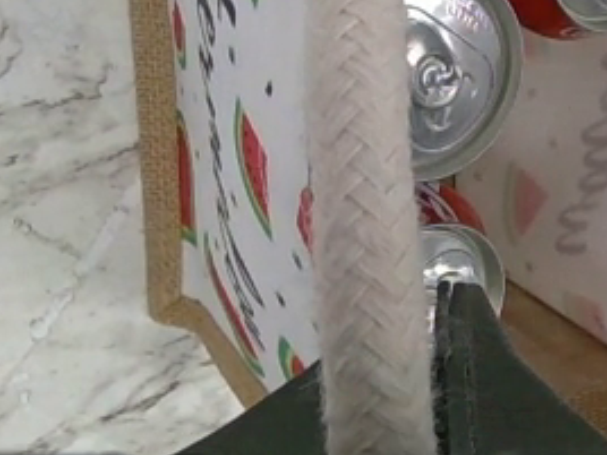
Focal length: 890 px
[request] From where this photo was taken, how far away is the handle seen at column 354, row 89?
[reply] 0.081 m
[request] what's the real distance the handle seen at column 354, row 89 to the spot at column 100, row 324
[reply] 0.271 m
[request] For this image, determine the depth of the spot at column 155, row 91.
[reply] 0.306 m
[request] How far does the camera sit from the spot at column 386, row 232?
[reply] 0.077 m
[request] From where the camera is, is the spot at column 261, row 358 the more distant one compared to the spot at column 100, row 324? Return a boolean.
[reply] false
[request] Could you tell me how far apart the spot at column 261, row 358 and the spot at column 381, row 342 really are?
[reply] 0.200 m
